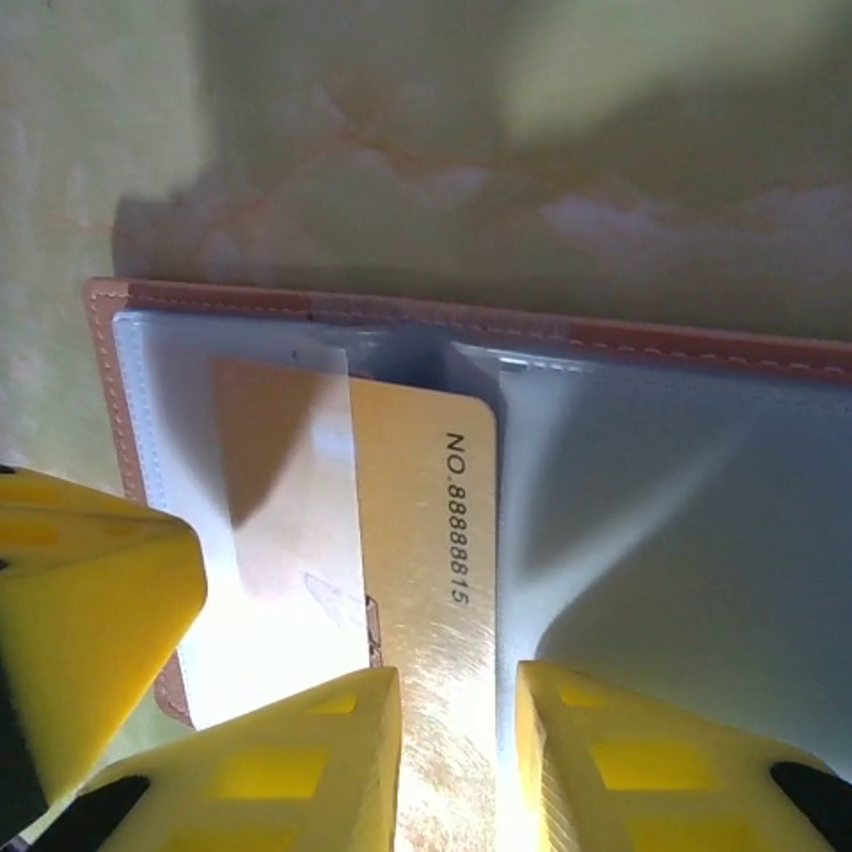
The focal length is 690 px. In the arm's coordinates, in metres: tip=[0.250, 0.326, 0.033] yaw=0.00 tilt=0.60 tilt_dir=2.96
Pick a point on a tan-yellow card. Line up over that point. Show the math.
Tan-yellow card: pixel (414, 515)
Going straight down, the gripper lands at: (514, 638)
Offset right in the image ≈ -0.016 m
Offset up in the image ≈ 0.018 m
Image right, in the arm's axes = (cos(yaw), sin(yaw)) = (cos(0.00), sin(0.00)) = (1.000, 0.000)
Image up, in the arm's axes = (-sin(yaw), cos(yaw)) = (0.000, 1.000)
Move = offset right × image right + offset up × image up = -0.016 × (1.000, 0.000) + 0.018 × (0.000, 1.000) = (-0.016, 0.018) m
Target = tip + move = (0.250, 0.326) + (-0.016, 0.018) = (0.234, 0.344) m
Distance to move = √((-0.016)² + 0.018²) = 0.024 m
Already lined up (within 0.02 m)? 0.024 ≥ 0.02, so no
